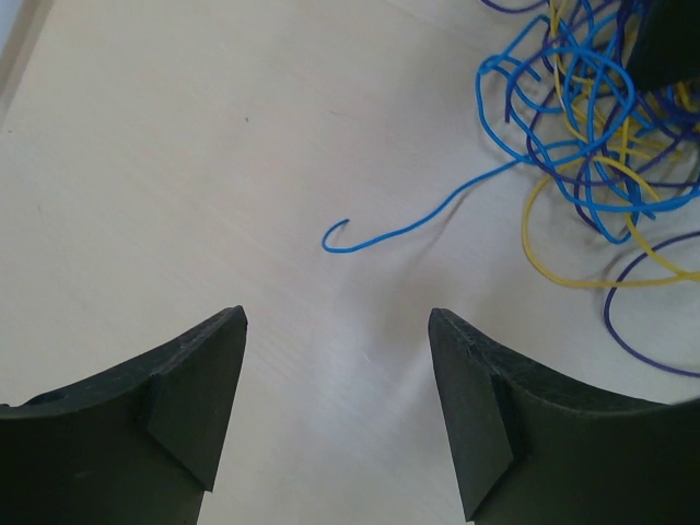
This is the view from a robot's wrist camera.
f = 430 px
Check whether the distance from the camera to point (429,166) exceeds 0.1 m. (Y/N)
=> Y
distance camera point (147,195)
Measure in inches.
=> I'd estimate 10.2 in.
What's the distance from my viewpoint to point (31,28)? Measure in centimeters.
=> I'd say 28.7 cm.
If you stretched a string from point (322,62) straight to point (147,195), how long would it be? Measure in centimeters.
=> roughly 13.1 cm
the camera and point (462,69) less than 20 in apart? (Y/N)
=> Y
